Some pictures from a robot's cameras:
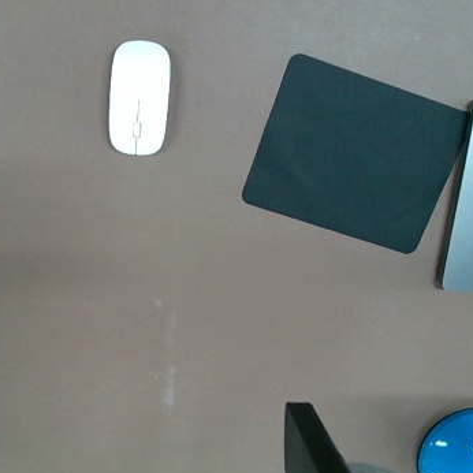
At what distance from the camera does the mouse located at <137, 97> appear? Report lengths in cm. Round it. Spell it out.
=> fifty-two centimetres
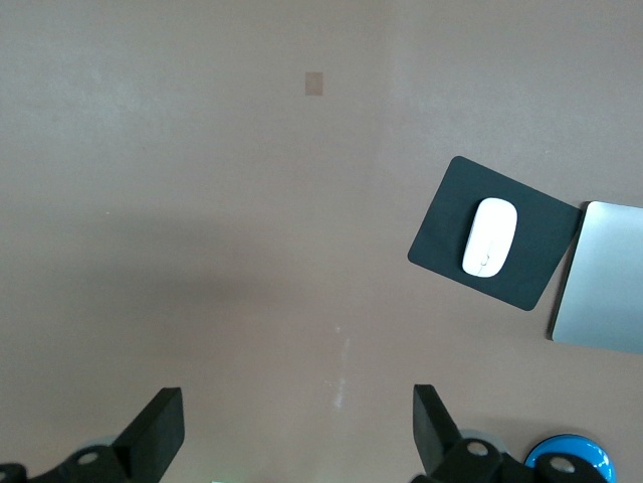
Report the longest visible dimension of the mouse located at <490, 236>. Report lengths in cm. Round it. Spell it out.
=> eleven centimetres
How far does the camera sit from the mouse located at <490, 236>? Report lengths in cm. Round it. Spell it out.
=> fifty-three centimetres
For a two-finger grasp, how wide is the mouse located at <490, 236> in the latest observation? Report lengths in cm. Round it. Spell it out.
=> six centimetres
